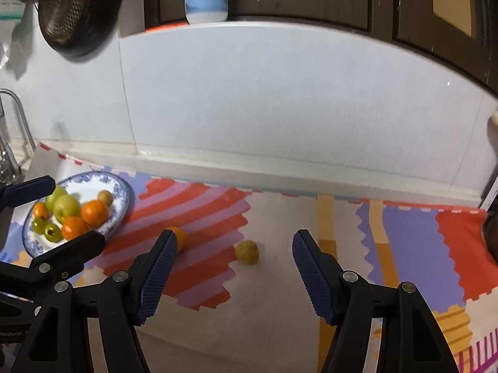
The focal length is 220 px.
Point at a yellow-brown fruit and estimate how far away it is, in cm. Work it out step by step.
Position in the image: (247, 252)
Edge pixels: (234, 252), (259, 252)
Size in the image = 259 − 234 = 25 px
True size ≈ 2.8 cm
Distance from the camera = focal length × true size ÷ size in the image = 220 × 2.8 ÷ 25 = 24.6 cm
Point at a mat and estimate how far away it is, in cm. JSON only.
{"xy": [409, 241], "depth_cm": 24.0}
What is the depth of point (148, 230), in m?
0.28
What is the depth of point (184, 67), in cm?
26.9
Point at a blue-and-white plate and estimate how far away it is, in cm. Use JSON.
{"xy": [120, 187], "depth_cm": 34.1}
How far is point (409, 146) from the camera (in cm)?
25.1
